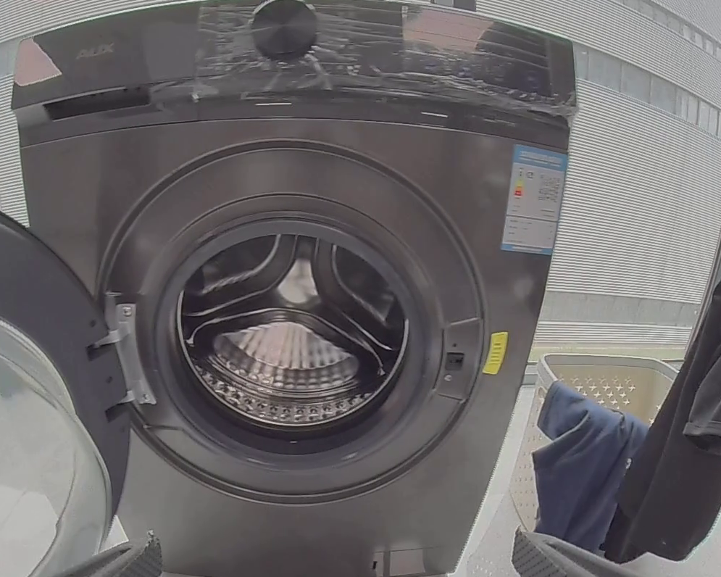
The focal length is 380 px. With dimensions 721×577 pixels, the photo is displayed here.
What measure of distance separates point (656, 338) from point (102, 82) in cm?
204.4

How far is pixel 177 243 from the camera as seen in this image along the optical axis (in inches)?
14.37

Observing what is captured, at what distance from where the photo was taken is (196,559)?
0.496 metres

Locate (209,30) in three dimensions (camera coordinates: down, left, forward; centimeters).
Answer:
(-24.3, 13.2, 30.2)

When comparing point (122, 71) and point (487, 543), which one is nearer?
point (122, 71)

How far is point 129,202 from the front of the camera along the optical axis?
0.342 m

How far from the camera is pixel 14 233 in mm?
241

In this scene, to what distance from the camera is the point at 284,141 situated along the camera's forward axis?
34.5cm

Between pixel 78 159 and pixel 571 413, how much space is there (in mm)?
769

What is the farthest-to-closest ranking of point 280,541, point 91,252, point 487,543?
point 487,543, point 280,541, point 91,252

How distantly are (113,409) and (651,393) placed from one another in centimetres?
107.5

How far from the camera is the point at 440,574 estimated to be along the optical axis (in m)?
0.579

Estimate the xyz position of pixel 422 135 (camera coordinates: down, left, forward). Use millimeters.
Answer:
(-147, -60, 354)

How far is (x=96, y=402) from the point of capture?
1.059 ft

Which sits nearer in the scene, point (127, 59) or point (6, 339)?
point (6, 339)

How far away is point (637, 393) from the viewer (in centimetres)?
78.6

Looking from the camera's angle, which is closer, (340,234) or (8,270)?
(8,270)

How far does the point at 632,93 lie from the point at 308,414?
4.981 feet

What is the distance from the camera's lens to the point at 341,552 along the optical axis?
20.21 inches

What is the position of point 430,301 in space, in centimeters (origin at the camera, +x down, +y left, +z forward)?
(1.3, -7.7, 41.6)

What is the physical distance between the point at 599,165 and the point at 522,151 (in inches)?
44.29

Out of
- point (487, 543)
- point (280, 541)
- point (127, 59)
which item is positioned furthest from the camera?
point (487, 543)

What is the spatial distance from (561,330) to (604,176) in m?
0.595
